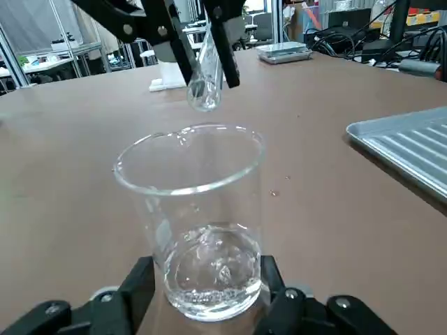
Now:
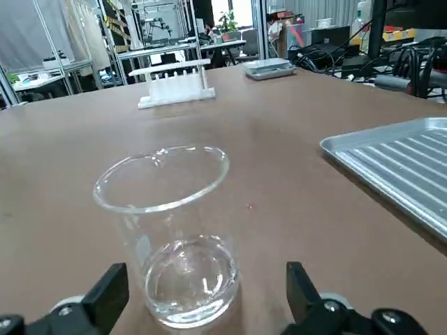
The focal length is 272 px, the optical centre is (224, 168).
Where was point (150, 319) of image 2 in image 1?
[171, 310]
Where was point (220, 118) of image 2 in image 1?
[235, 102]
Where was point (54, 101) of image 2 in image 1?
[64, 83]
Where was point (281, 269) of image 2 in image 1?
[311, 262]
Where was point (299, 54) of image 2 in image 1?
[316, 38]
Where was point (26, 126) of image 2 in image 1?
[36, 108]
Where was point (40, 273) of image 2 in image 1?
[54, 257]
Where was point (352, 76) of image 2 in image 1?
[373, 61]
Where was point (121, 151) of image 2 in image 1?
[133, 134]
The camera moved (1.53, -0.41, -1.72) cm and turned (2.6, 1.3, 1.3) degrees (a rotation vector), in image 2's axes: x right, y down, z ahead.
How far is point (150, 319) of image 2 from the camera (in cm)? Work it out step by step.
Match in image 1: (171, 310)
Lens distortion: small
Without the rotation = (171, 310) rotated by (-2.6, -1.3, -1.3) degrees = (167, 328)
Shift in x = 167 - 150 = 17 px
Pixels from centre = 167 - 224 = -57 px
Depth = (focal length * move right - pixels from centre * move ahead) / shift = (272 * 1.53 - (-57) * (-1.72)) / 17 = (416.16 - 98.04) / 17 = 318.12 / 17 = 18.7 cm
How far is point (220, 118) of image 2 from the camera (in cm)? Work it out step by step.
Match in image 1: (235, 102)
Lens distortion: small
Without the rotation = (235, 102) rotated by (-2.6, -1.3, -1.3) degrees = (227, 115)
Shift in x = 227 - 220 = 7 px, too small to triangulate
Depth by eye: about 57.5 cm
